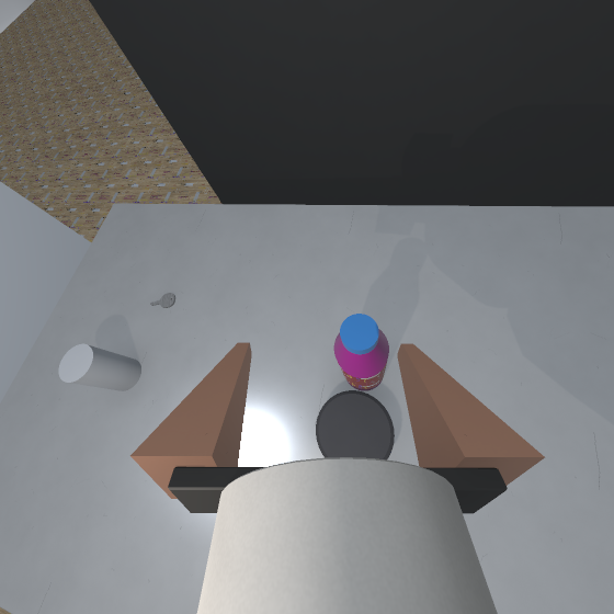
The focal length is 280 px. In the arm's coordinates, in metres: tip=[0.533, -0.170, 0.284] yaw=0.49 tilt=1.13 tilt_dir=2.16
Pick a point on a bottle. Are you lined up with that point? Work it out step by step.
Bottle: at (362, 341)
Spot straight below the gripper: (351, 395)
Error right in the picture ≈ 0.017 m
Error up in the picture ≈ 0.026 m
Picture right, in the arm's axes = (cos(yaw), sin(yaw)) = (cos(0.49), sin(0.49)) = (0.882, 0.471)
Picture up, in the arm's axes = (-sin(yaw), cos(yaw)) = (-0.471, 0.882)
Move = error right × picture right + error up × picture up = 0.017 × (0.882, 0.471) + 0.026 × (-0.471, 0.882) = (0.003, 0.031) m
Target = tip + move = (0.533, -0.170) + (0.003, 0.031) = (0.536, -0.139) m
Length of the move = √(0.003² + 0.031²) = 0.031 m
Lined up (within 0.02 m)? 0.031 ≥ 0.02, so no
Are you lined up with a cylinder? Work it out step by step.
Cylinder: at (99, 368)
Spot straight below the gripper: (351, 395)
Error right in the picture ≈ -0.317 m
Error up in the picture ≈ 0.035 m
Picture right, in the arm's axes = (cos(yaw), sin(yaw)) = (cos(0.49), sin(0.49)) = (0.882, 0.471)
Picture up, in the arm's axes = (-sin(yaw), cos(yaw)) = (-0.471, 0.882)
Move = error right × picture right + error up × picture up = -0.317 × (0.882, 0.471) + 0.035 × (-0.471, 0.882) = (-0.296, -0.118) m
Target = tip + move = (0.533, -0.170) + (-0.296, -0.118) = (0.237, -0.288) m
Length of the move = √((-0.296)² + (-0.118)²) = 0.319 m
Lined up (within 0.02 m)? 0.319 ≥ 0.02, so no
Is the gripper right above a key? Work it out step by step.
Key: at (166, 300)
Spot straight below the gripper: (351, 395)
Error right in the picture ≈ -0.299 m
Error up in the picture ≈ 0.160 m
Picture right, in the arm's axes = (cos(yaw), sin(yaw)) = (cos(0.49), sin(0.49)) = (0.882, 0.471)
Picture up, in the arm's axes = (-sin(yaw), cos(yaw)) = (-0.471, 0.882)
Move = error right × picture right + error up × picture up = -0.299 × (0.882, 0.471) + 0.160 × (-0.471, 0.882) = (-0.339, 0.000) m
Target = tip + move = (0.533, -0.170) + (-0.339, 0.000) = (0.194, -0.170) m
Length of the move = √((-0.339)² + 0.000²) = 0.339 m
Lined up (within 0.02 m)? 0.339 ≥ 0.02, so no
